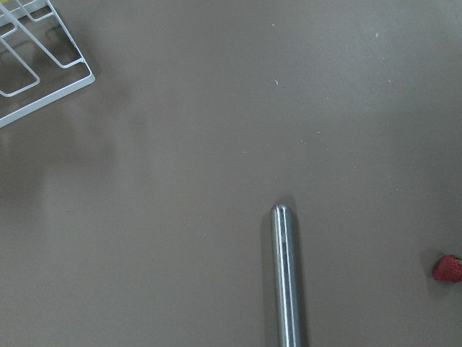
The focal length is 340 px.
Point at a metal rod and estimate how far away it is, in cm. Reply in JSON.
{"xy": [281, 216], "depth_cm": 38.0}
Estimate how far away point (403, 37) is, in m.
0.467
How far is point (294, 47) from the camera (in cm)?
44.8
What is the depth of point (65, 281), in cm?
35.8
